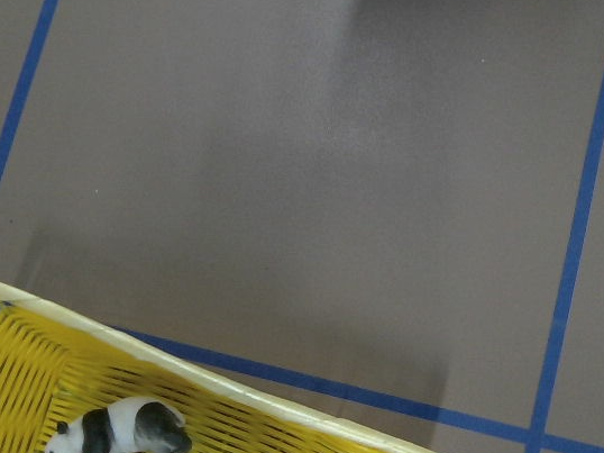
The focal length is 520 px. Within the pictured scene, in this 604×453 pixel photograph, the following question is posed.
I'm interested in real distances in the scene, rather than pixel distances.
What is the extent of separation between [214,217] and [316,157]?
0.081 meters

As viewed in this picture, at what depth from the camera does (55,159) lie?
356mm

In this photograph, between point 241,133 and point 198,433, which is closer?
point 198,433

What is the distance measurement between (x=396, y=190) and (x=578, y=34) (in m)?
0.174

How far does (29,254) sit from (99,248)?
1.88 inches

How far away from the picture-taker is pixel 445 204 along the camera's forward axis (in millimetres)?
361

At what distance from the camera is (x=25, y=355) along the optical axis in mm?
306

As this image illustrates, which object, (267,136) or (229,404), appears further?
(267,136)

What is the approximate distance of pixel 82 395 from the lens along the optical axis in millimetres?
334

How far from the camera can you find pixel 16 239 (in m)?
0.349

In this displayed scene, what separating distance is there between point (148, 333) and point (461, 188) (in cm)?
23.6

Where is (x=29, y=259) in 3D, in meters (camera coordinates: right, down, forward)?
(-0.186, 0.022, 0.348)

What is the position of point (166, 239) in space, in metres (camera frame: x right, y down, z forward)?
(-0.093, 0.009, 0.353)

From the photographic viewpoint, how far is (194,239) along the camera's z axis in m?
0.353

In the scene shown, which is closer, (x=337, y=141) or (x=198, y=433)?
(x=198, y=433)

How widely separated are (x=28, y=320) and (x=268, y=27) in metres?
0.250

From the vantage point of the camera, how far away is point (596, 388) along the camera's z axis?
0.351 meters

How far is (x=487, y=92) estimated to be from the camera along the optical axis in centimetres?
36.9

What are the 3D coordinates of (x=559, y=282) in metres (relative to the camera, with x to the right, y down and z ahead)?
(0.176, 0.038, 0.357)

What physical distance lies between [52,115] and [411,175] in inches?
10.02

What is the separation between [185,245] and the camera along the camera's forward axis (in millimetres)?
353
